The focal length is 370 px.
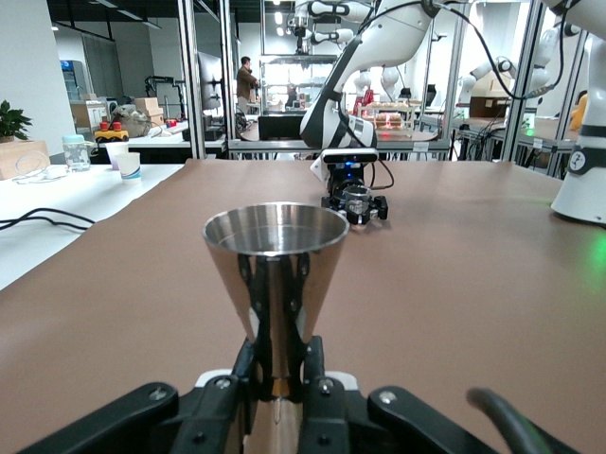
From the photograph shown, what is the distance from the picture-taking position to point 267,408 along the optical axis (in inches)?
5.41

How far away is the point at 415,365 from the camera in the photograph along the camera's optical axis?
356mm

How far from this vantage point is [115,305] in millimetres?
451

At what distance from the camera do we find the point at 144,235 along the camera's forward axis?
66.9 cm

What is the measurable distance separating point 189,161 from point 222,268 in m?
1.317

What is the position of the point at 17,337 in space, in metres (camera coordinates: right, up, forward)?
(-0.311, -0.115, 0.393)

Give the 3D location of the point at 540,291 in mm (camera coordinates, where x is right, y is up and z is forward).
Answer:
(314, -82, 488)

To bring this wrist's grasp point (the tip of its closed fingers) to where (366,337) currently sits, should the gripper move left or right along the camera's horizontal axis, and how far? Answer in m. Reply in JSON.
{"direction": "right", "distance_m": 0.076}

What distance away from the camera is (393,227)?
0.718 metres

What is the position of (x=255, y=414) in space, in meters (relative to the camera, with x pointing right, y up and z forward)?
(-0.020, -0.071, 0.141)

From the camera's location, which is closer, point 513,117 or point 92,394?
point 92,394

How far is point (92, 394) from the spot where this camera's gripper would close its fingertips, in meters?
0.249

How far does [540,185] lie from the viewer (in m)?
1.031

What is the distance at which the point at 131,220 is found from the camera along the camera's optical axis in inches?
29.40

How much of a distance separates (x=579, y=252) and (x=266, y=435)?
2.180ft

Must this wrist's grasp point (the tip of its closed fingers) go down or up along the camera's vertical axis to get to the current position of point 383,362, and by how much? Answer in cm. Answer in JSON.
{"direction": "down", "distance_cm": 6.7}

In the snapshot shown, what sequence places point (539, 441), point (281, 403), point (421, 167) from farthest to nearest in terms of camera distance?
point (421, 167), point (281, 403), point (539, 441)

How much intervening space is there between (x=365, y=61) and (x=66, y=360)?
0.740 m

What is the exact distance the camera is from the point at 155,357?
365 mm

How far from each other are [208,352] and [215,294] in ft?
0.379

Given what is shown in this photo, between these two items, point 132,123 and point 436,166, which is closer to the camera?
point 436,166

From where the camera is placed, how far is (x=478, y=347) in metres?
0.381

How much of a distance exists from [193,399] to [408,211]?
0.746m

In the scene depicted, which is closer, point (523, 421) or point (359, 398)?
point (523, 421)

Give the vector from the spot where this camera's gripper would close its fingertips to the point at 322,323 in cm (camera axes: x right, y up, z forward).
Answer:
(2.9, -4.4, 25.5)

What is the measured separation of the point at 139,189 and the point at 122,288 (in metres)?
0.582

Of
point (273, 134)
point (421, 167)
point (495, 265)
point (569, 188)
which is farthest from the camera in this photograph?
point (273, 134)
